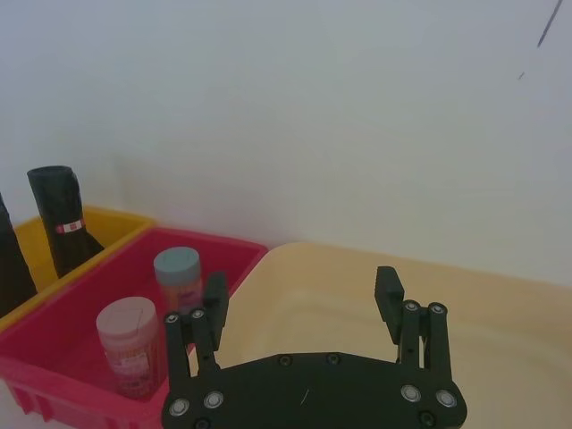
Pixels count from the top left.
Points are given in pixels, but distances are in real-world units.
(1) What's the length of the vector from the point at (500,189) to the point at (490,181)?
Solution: Approximately 13 millimeters.
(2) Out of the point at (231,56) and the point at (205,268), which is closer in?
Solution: Looks like the point at (231,56).
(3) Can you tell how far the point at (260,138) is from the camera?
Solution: Approximately 413 millimeters.
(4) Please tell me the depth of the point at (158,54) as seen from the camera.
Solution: Somewhere near 406 millimeters.
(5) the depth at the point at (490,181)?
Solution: About 351 millimeters.
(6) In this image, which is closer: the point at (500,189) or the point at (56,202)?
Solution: The point at (500,189) is the nearer one.
